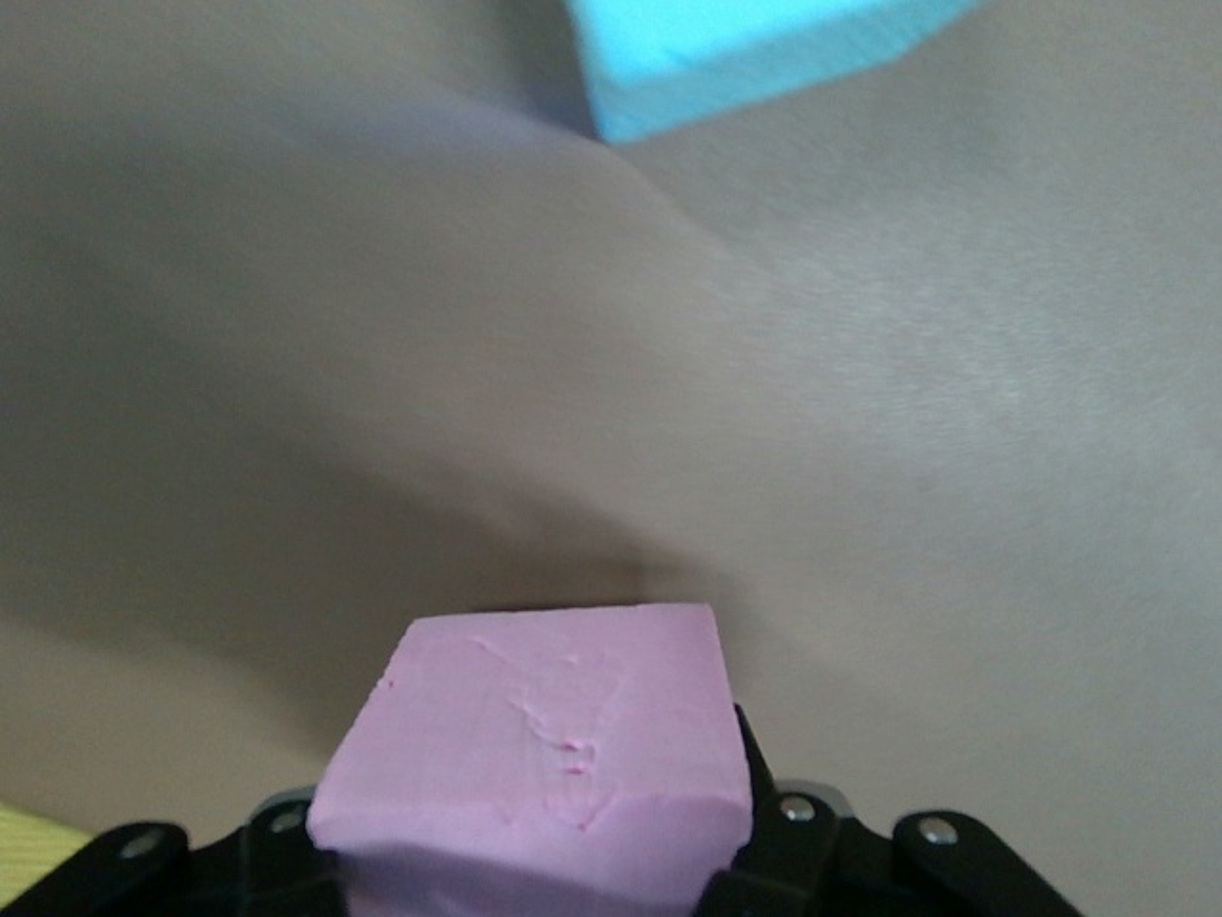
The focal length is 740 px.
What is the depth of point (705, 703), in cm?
12.3
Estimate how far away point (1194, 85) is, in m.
0.146
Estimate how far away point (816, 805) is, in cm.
11.3
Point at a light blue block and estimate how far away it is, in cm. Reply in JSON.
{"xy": [663, 62], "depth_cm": 14.3}
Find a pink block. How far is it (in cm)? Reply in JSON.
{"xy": [537, 763], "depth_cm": 10.9}
